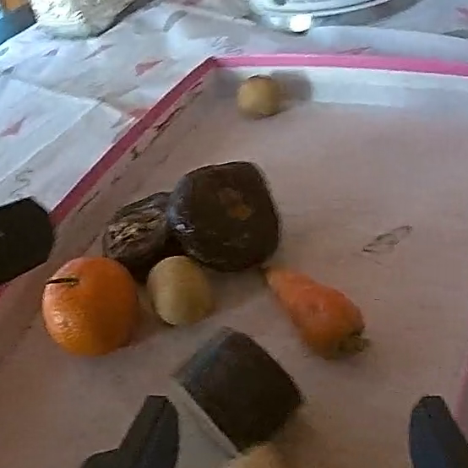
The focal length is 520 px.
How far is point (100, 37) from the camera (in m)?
0.495
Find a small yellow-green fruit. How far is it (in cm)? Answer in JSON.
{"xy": [180, 290], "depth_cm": 18.9}
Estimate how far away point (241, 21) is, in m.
0.424
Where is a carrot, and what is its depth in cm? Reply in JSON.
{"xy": [318, 323], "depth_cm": 17.0}
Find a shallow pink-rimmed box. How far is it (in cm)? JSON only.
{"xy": [356, 63], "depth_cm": 27.8}
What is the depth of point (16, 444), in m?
0.174
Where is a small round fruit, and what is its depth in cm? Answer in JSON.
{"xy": [260, 95], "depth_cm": 28.5}
